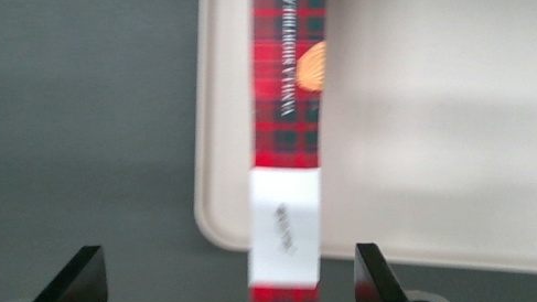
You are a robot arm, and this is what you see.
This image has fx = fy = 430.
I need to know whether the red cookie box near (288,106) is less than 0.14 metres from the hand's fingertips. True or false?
True

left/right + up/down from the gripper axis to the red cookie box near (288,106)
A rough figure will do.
Right by 0.03 metres, up by 0.04 metres

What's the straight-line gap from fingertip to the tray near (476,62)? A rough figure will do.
Roughly 0.25 metres

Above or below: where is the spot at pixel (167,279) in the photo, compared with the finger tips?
Below

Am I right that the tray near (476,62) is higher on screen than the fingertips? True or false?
True

